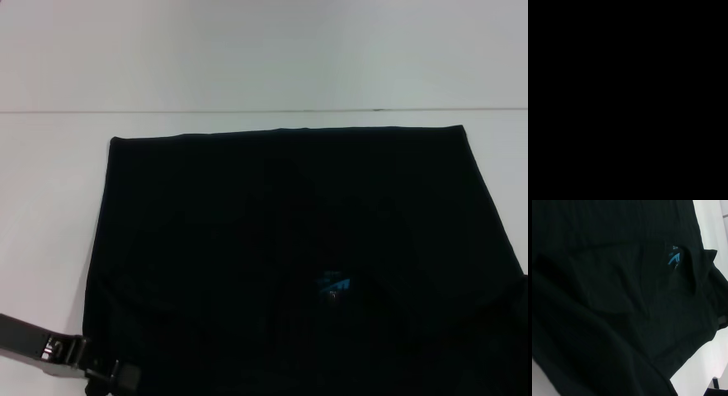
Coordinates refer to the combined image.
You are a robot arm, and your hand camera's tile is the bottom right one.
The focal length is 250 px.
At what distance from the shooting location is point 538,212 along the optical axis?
192mm

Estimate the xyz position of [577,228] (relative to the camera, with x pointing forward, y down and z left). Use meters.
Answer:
(0.231, -0.065, 0.049)

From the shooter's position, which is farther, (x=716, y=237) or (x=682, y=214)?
(x=716, y=237)

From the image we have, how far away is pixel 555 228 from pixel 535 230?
0.075 ft

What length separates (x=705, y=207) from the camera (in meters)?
0.66

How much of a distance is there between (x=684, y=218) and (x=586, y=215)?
0.965ft

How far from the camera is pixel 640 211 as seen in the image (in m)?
0.34

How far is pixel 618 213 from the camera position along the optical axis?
296 mm

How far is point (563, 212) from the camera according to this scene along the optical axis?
0.710 feet

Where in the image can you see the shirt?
[591,302]

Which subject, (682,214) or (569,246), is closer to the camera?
(569,246)

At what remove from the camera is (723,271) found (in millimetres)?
728

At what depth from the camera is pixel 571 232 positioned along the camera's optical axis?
223mm

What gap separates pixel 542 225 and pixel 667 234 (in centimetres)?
25.4

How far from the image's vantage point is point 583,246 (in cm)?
23.7

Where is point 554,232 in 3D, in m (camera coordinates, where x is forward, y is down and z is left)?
(0.203, -0.054, 0.062)

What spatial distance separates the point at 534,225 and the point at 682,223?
34.5 cm
